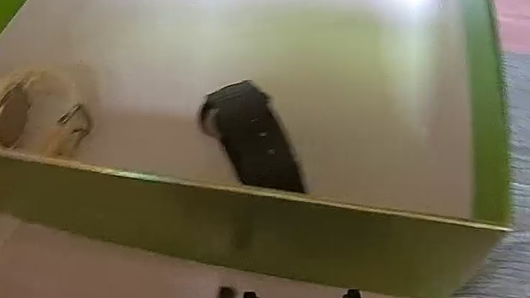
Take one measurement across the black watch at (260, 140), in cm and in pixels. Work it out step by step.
True size ≈ 2.3 cm
Endpoints: (226, 157), (285, 129)
Apparent size = √((285 - 226)² + (157 - 129)²) = 65 px
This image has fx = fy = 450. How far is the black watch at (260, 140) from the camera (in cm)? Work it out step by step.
Distance = focal length · true size / apparent size = 450 · 2.3 / 65 = 15.9 cm
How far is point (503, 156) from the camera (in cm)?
12.3
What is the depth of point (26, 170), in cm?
13.6
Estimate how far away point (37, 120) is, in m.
0.219
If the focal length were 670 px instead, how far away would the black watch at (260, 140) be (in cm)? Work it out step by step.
Distance = focal length · true size / apparent size = 670 · 2.3 / 65 = 23.7 cm
